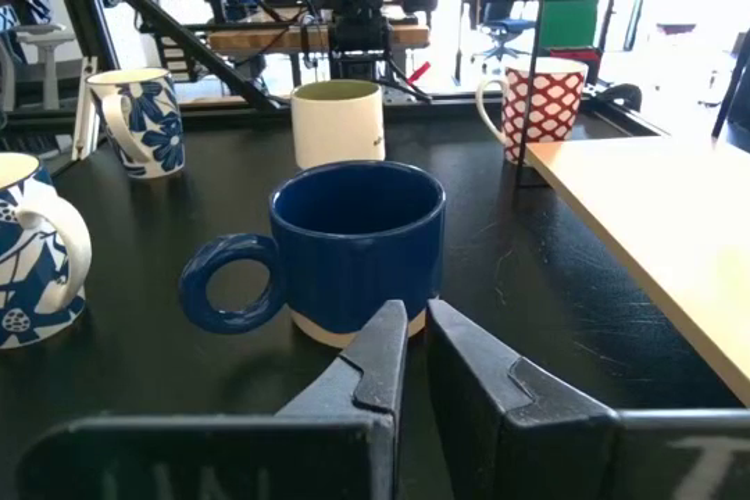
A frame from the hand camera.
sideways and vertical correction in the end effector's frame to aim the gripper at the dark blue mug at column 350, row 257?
left by 0.026 m, down by 0.033 m
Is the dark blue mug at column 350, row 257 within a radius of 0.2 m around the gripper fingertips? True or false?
true
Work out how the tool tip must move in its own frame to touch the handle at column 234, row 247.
left by 0.092 m, down by 0.031 m, forward by 0.140 m
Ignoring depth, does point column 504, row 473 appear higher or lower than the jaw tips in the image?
lower
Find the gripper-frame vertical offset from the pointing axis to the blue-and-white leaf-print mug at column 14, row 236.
down by 0.028 m
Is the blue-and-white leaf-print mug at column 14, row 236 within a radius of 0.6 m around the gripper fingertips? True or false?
true
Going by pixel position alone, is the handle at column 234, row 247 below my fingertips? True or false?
false
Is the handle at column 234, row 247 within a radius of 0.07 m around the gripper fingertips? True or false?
false
